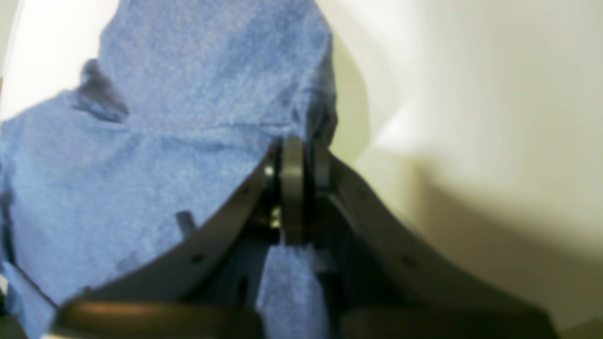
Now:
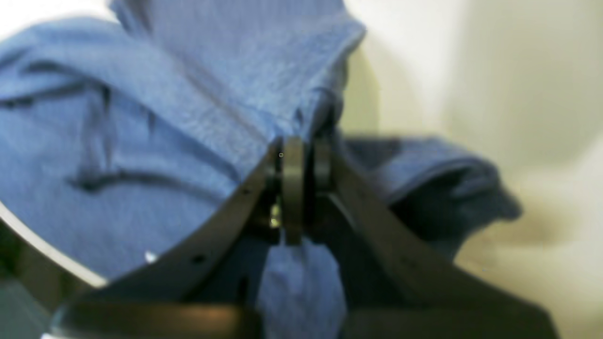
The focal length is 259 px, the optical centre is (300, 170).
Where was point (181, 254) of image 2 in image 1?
on the gripper
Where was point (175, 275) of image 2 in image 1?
on the gripper
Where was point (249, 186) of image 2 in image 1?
on the gripper
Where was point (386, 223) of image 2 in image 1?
on the gripper
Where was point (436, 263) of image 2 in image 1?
on the gripper
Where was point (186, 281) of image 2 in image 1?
on the gripper
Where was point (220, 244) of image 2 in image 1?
on the gripper
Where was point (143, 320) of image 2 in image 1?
on the gripper
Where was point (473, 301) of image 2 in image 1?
on the gripper
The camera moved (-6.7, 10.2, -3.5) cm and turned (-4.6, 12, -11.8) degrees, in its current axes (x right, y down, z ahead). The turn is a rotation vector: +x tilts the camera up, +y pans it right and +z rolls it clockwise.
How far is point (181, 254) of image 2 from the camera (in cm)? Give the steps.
Same point in image 1: it moves with the camera, so can't triangulate
Depth by eye ≈ 5.8 cm
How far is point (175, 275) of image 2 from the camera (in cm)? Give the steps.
Same point in image 1: it moves with the camera, so can't triangulate
Depth by eye ≈ 5.2 cm
